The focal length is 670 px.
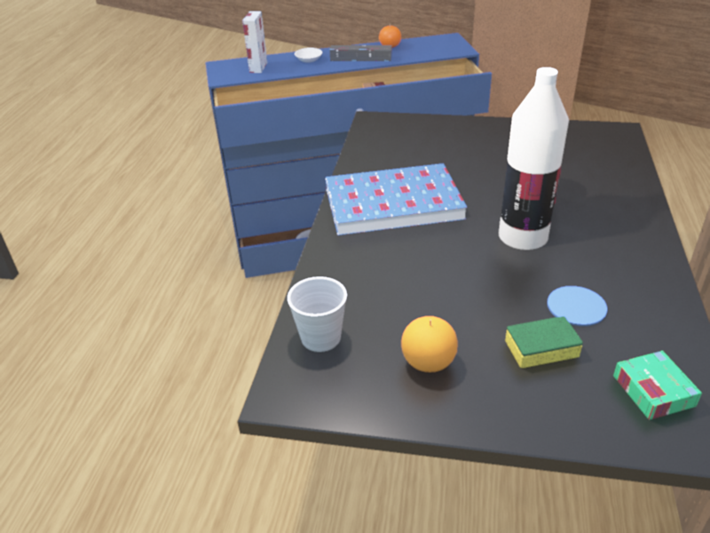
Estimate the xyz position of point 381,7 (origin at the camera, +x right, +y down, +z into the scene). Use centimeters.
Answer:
(15.5, -153.4, 396.9)

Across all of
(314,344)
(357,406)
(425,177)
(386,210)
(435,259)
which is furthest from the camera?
(425,177)

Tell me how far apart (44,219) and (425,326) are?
2.457 metres

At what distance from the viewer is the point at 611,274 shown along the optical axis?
1.130 meters

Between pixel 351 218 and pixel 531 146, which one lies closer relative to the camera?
pixel 531 146

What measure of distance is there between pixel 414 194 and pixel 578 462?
0.617 meters

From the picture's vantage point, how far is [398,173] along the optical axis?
1363 millimetres

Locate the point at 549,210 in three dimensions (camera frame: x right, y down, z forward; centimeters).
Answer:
(33.7, -9.6, 115.8)

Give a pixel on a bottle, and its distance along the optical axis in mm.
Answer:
(533, 164), 1089 mm

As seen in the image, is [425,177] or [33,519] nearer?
[425,177]

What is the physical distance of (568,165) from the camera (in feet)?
4.649

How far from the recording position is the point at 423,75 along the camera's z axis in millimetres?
2339

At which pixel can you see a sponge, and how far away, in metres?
(543, 341), 0.971 metres

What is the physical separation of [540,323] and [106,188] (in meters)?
2.574

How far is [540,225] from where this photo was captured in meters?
1.164

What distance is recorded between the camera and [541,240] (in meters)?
1.190

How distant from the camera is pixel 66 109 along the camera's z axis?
3790mm

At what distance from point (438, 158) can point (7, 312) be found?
5.877ft

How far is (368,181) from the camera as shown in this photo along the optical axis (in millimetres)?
1343
